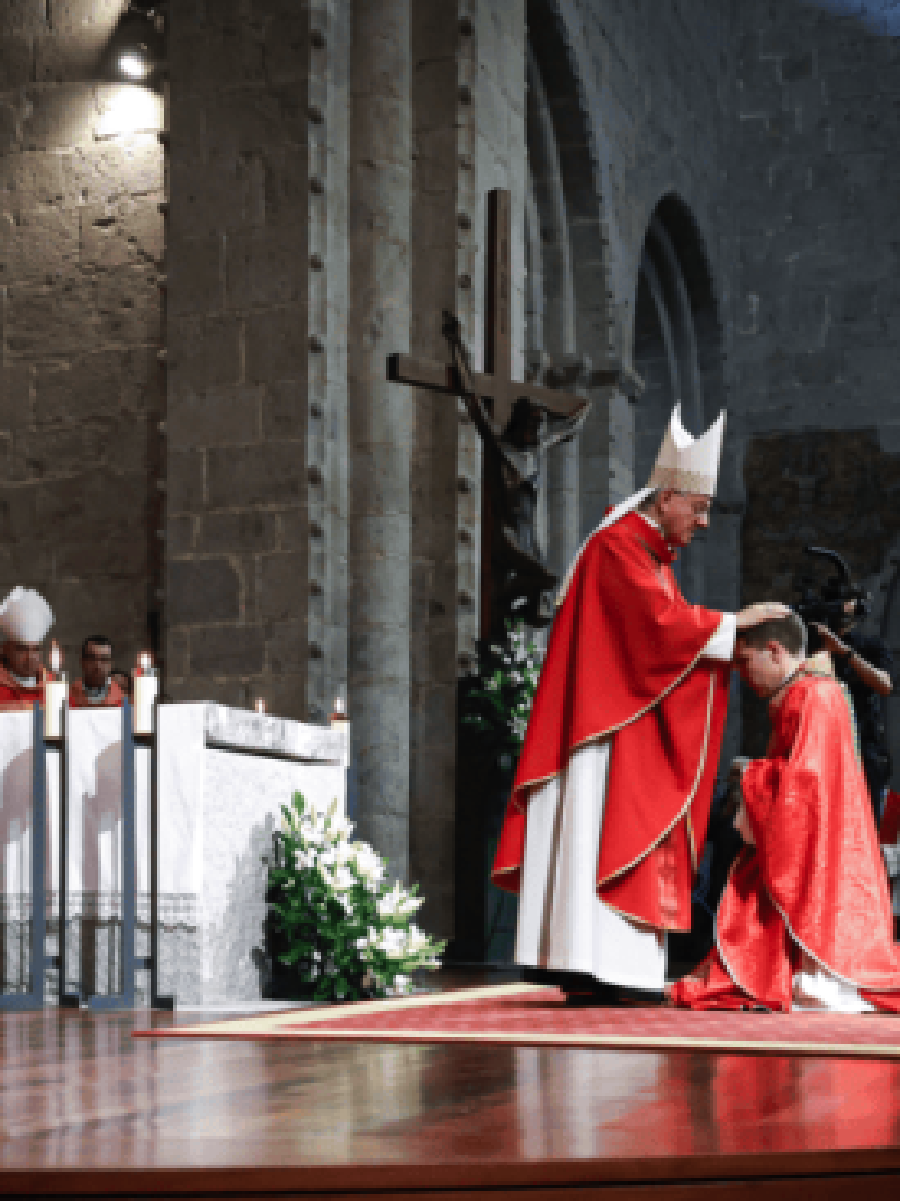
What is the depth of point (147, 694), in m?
6.277
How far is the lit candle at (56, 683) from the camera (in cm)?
668.4
